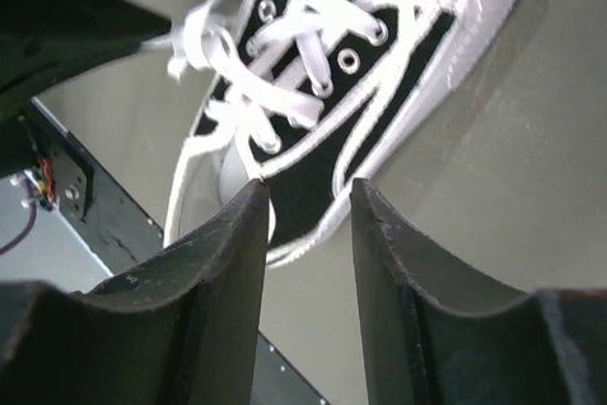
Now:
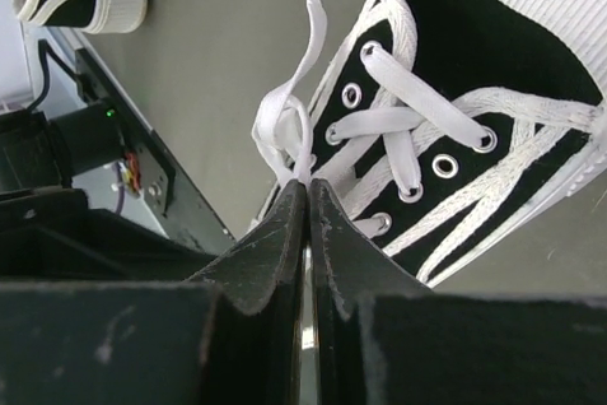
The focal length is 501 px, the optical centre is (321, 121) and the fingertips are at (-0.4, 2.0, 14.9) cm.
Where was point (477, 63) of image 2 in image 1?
out of view
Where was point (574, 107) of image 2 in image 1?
out of view
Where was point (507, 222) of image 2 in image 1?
[402, 107]
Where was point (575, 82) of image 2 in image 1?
out of view
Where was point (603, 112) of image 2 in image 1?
out of view
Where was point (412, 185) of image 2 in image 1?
[324, 80]
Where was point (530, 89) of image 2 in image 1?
out of view
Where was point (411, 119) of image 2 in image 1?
[318, 21]
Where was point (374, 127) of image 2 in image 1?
[288, 34]
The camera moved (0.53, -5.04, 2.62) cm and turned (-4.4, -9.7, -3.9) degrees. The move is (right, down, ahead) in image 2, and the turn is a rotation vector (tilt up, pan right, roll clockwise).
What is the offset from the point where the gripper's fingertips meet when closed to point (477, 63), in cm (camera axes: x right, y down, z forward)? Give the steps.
Same point in image 1: out of view, so can't triangulate
Estimated depth ≈ 14.7 cm
Right of the camera = (x - centre x) * depth / focal length = (477 - 321) * 14.7 / 501 = 4.6 cm
Down from the camera = (y - centre y) * depth / focal length = (63 - 121) * 14.7 / 501 = -1.7 cm
From the fingertips = (right, down, depth) - fingertips = (4.6, -1.7, 14.7) - (-0.4, 2.0, 14.9) = (5.0, -3.7, -0.2) cm
Between the fingers? no
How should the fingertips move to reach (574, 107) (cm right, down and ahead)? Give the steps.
Same point in image 1: out of view, so can't triangulate
Estimated depth ≈ 13.4 cm
Right of the camera = (x - centre x) * depth / focal length = (574 - 321) * 13.4 / 501 = 6.8 cm
Down from the camera = (y - centre y) * depth / focal length = (107 - 121) * 13.4 / 501 = -0.4 cm
From the fingertips = (right, down, depth) - fingertips = (6.8, -0.4, 13.4) - (-0.4, 2.0, 14.9) = (7.2, -2.4, -1.5) cm
Between the fingers? no
